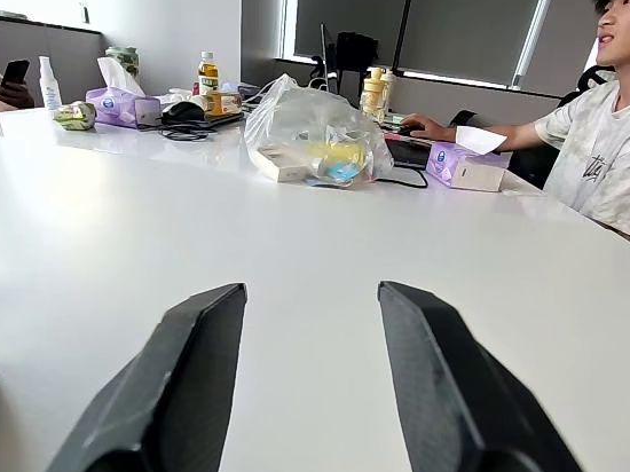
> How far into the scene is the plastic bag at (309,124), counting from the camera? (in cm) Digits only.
58.4
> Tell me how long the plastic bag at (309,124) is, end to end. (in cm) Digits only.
25.7
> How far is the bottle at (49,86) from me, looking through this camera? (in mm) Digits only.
778
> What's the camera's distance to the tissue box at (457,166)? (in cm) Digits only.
65.7
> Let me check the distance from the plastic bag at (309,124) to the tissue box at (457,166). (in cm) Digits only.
29.1
